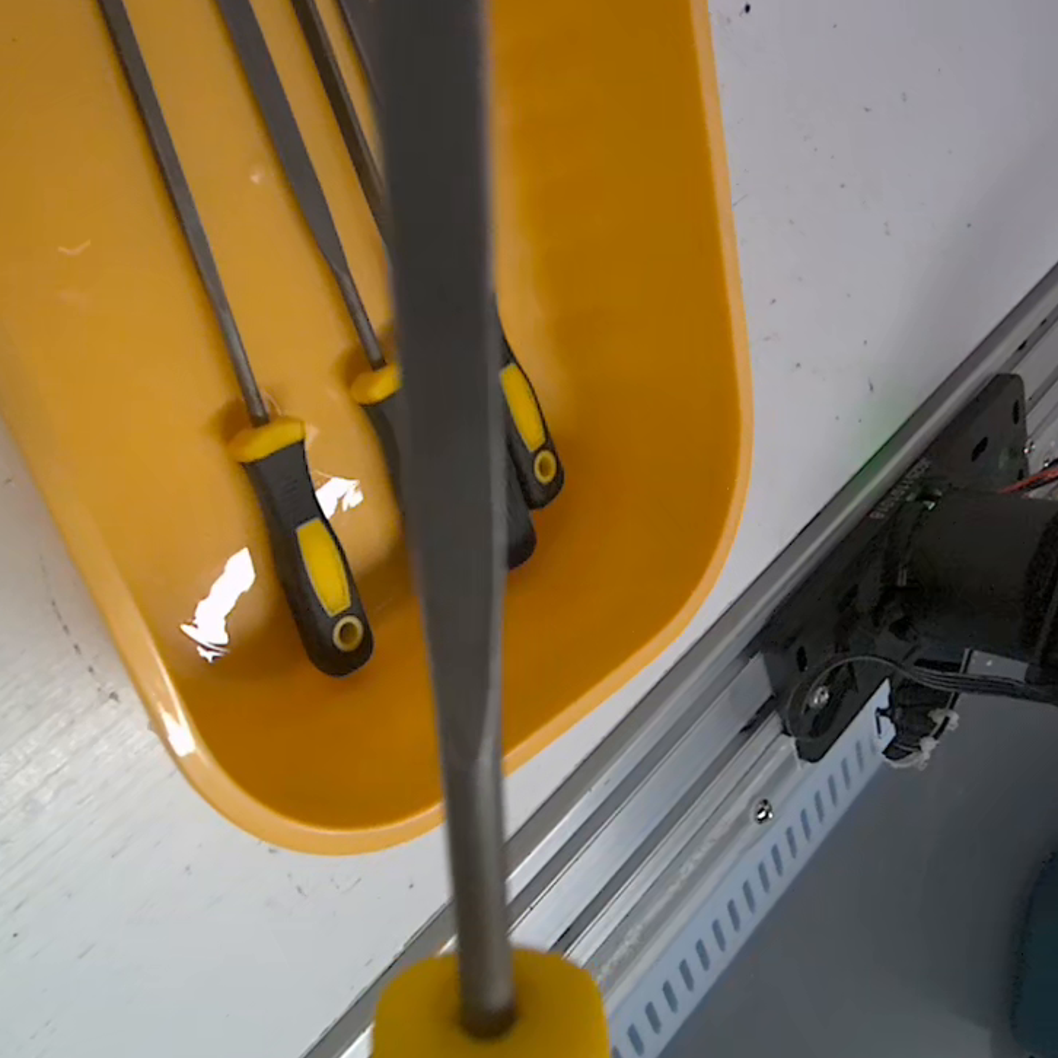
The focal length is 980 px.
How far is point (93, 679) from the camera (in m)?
0.222
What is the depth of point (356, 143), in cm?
22.8
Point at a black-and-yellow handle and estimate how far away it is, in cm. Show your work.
Location: (268, 449)
Edges: (262, 424), (352, 670)
Apparent span = √((352 - 262)² + (670 - 424)²) = 262 px
Physical span ≈ 6.0 cm
Depth = focal length × physical span / apparent span = 980 × 6.0 / 262 = 22.4 cm
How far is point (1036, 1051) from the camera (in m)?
0.654
